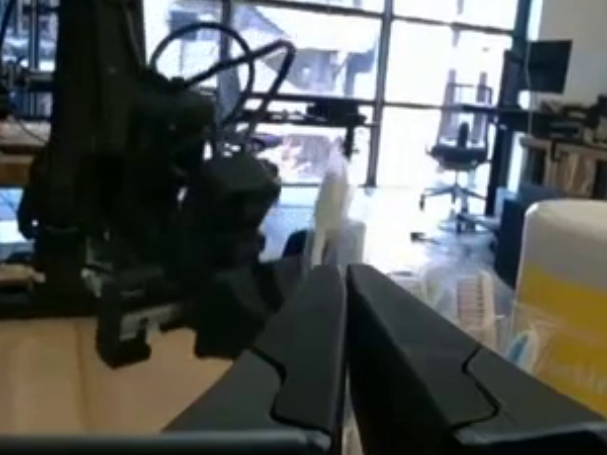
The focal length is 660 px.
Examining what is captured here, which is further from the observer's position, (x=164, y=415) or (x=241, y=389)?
(x=164, y=415)

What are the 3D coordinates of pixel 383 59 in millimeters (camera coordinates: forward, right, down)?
(4982, 610, -1290)

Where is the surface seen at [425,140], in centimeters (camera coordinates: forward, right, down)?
(520.8, 96.8, -69.6)

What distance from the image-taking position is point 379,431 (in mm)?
88

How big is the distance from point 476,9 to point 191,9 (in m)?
2.25

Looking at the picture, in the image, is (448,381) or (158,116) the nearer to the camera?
(448,381)

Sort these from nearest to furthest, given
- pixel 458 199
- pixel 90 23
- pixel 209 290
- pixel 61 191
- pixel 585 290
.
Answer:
1. pixel 585 290
2. pixel 209 290
3. pixel 90 23
4. pixel 61 191
5. pixel 458 199

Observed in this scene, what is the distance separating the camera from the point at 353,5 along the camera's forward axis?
190.96 inches

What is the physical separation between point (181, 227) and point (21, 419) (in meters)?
0.22

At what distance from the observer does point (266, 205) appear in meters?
0.39

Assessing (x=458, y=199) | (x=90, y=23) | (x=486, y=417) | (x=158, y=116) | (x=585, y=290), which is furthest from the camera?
(x=458, y=199)

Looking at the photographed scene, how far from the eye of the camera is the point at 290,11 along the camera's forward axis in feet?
15.48

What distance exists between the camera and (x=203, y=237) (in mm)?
383

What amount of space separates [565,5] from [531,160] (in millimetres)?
1831

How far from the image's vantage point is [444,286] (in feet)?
1.03

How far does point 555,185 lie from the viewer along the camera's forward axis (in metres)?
3.85

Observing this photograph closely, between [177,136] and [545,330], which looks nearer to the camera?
[545,330]

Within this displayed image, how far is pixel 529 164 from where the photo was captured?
155.93 inches

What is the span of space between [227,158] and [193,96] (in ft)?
0.20

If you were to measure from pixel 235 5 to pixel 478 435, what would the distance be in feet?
15.89

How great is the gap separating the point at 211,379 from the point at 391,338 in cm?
53.4

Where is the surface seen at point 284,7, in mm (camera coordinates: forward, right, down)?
(4700, -141, -1609)

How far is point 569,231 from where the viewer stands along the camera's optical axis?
0.32 meters
